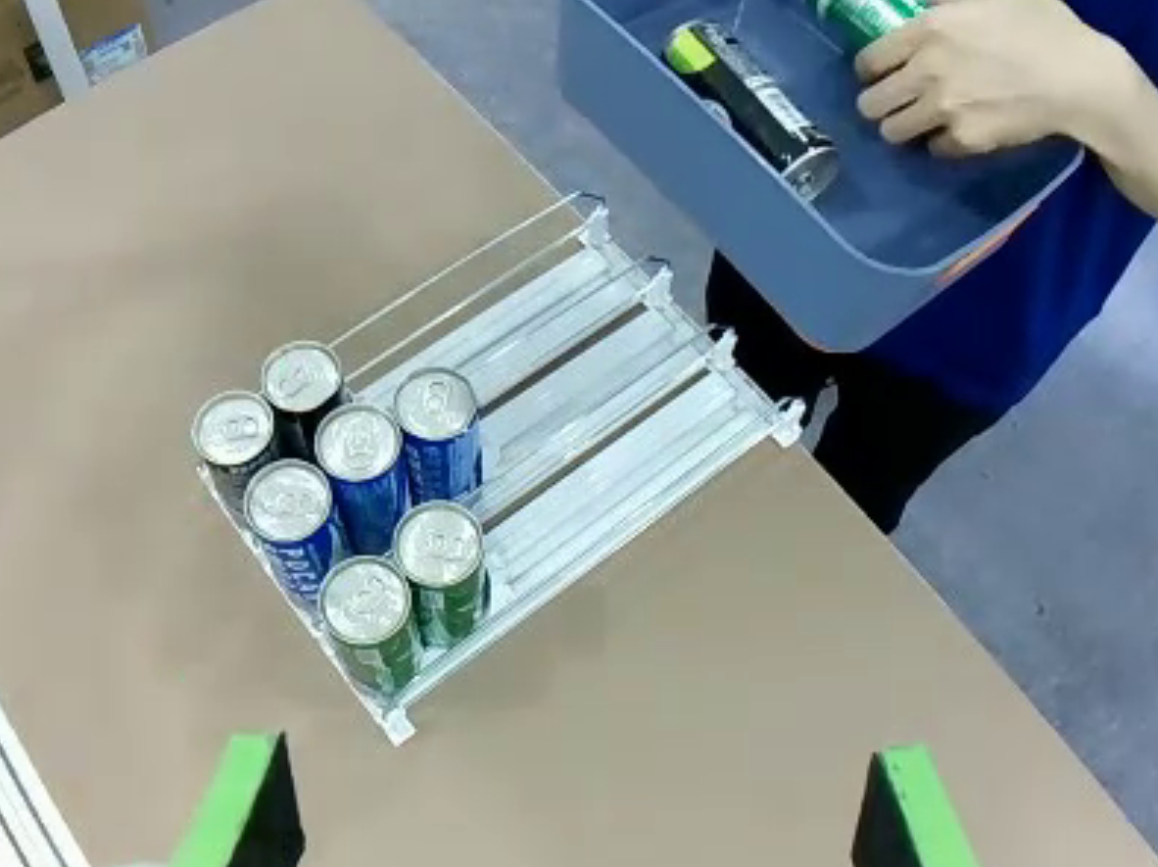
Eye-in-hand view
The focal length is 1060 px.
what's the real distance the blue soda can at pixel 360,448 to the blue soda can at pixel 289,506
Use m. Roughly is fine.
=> 0.05 m
